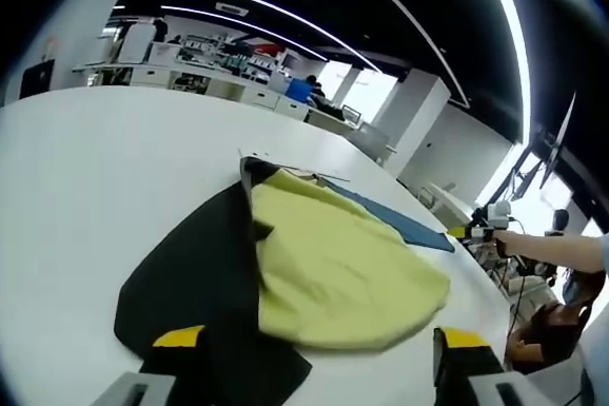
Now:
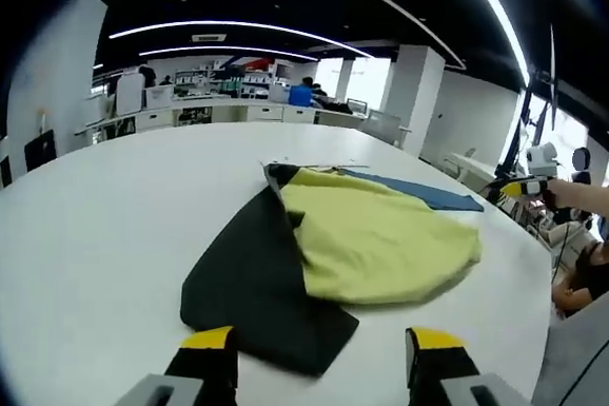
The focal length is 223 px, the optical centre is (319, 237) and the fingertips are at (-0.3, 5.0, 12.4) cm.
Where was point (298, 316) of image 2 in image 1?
[248, 350]
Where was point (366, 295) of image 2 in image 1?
[323, 338]
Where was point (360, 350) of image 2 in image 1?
[311, 398]
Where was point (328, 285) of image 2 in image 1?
[283, 320]
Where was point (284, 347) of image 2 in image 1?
[227, 388]
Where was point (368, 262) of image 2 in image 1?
[331, 297]
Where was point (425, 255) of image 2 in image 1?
[392, 296]
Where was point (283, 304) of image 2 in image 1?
[233, 332]
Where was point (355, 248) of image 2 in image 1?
[320, 278]
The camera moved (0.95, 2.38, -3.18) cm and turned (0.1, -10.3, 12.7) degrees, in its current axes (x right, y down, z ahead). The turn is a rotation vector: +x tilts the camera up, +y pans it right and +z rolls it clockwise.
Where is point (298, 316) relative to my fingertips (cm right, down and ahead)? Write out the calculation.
Same point in image 1: (248, 350)
Lens distortion: too large to triangulate
Depth by eye ≈ 17.0 cm
Right of the camera ≈ -1.6 cm
Down from the camera ≈ 6.3 cm
Offset = (right, down, depth) - fingertips = (-1.6, 6.3, 17.0) - (-0.3, 5.0, 12.4) = (-1.3, 1.3, 4.6) cm
If I closed now, would that point be between the fingertips? no
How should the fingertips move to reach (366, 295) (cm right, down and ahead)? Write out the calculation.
Same point in image 1: (323, 338)
Lens distortion: too large to triangulate
Depth by eye ≈ 19.5 cm
Right of the camera ≈ 4.3 cm
Down from the camera ≈ 5.3 cm
Offset = (right, down, depth) - fingertips = (4.3, 5.3, 19.5) - (-0.3, 5.0, 12.4) = (4.6, 0.3, 7.1) cm
If I closed now, would that point be between the fingertips? no
